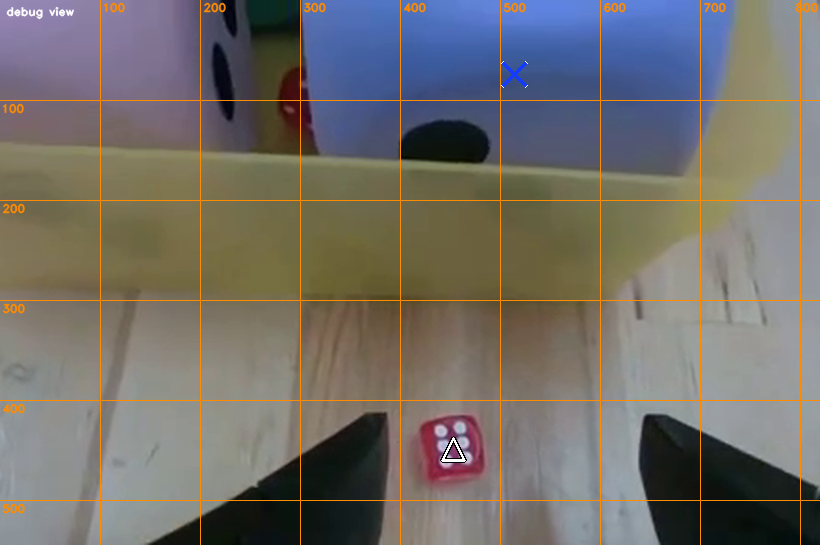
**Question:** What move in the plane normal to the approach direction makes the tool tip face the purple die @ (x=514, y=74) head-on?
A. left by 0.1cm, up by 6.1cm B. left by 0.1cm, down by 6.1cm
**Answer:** A. left by 0.1cm, up by 6.1cm

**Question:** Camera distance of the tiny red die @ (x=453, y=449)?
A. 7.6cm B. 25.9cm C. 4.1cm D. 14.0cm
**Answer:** D. 14.0cm

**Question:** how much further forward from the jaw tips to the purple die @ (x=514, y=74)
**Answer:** 1.3cm

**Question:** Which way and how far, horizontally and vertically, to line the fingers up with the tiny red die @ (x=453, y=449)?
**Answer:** left by 1.2cm, down by 1.8cm

